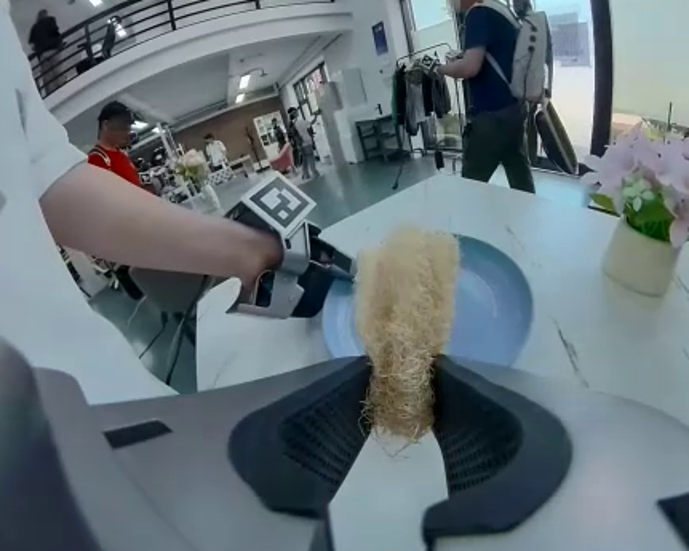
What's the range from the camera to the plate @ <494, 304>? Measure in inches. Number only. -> 10.6
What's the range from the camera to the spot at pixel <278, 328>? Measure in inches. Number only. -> 14.4
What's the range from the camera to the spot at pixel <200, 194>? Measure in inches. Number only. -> 44.1
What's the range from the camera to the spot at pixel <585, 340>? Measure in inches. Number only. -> 7.0
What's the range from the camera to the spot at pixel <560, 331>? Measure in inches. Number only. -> 7.9
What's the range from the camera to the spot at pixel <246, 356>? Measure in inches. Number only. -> 13.5
